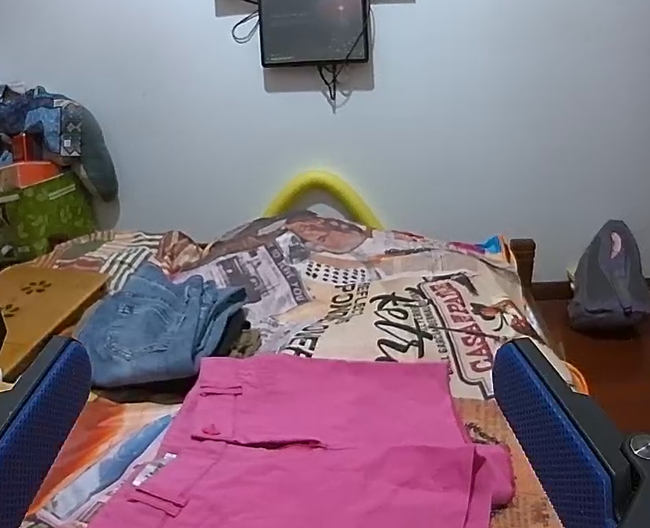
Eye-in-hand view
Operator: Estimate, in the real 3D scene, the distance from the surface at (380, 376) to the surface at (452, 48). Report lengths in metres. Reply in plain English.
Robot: They're about 1.410 m apart.
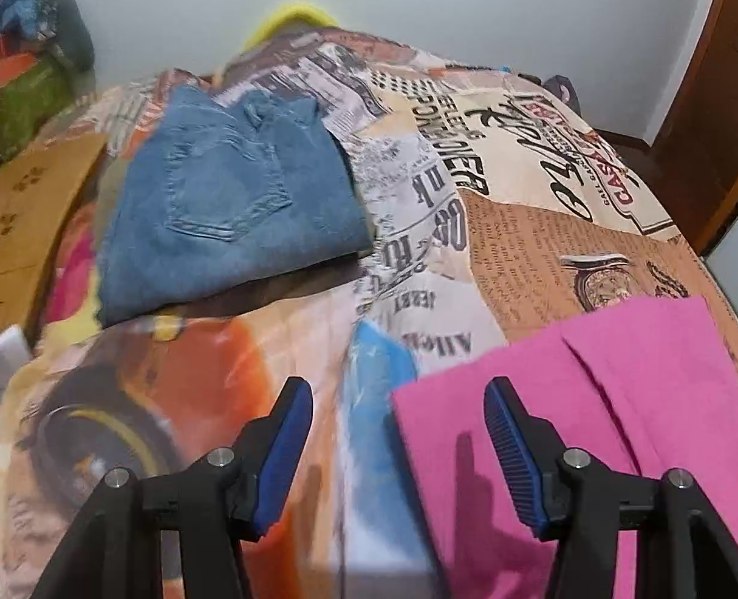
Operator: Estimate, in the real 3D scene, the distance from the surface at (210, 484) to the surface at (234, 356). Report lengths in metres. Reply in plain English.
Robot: They're about 0.195 m apart.
